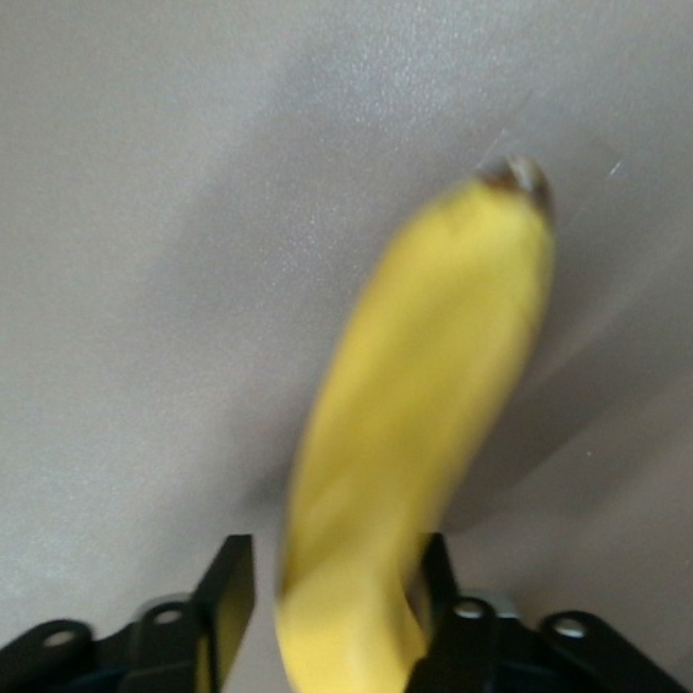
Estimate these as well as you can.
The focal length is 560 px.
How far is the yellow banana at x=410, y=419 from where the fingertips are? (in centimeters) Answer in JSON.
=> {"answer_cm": 6.0}
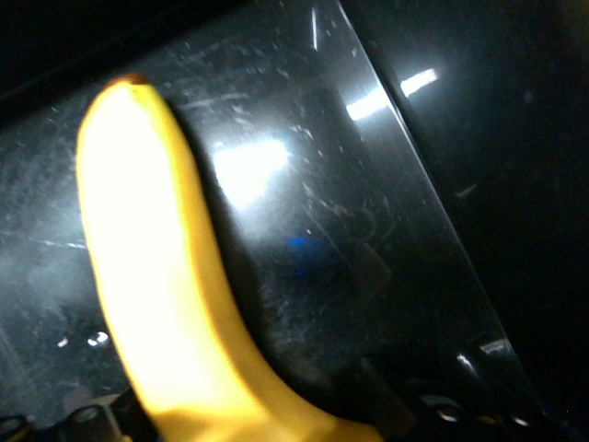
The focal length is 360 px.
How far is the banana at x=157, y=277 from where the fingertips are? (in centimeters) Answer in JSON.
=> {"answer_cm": 7.2}
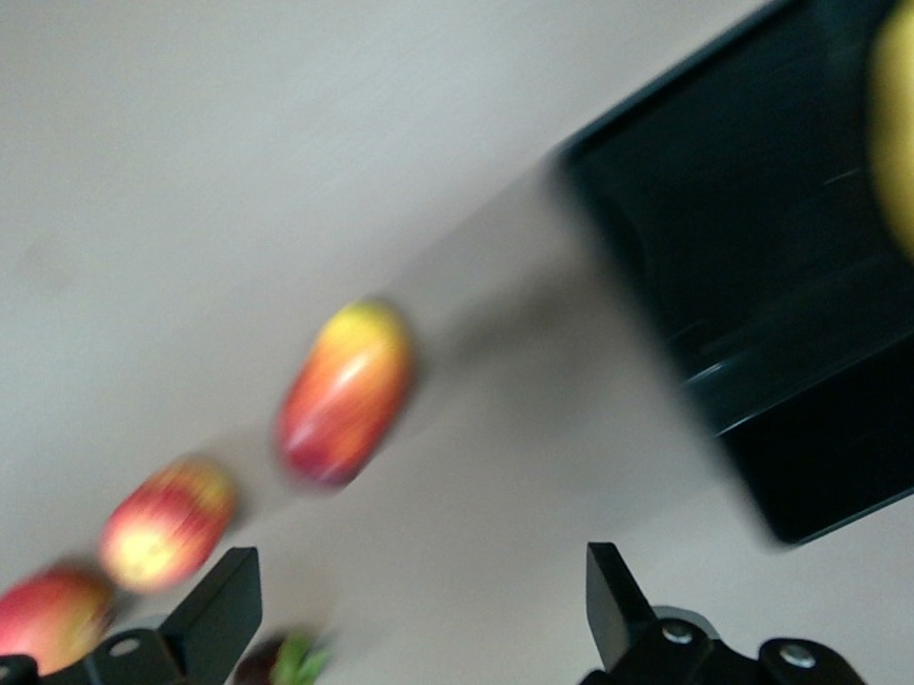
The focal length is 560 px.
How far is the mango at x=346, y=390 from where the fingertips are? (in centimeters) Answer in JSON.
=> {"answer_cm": 16.0}
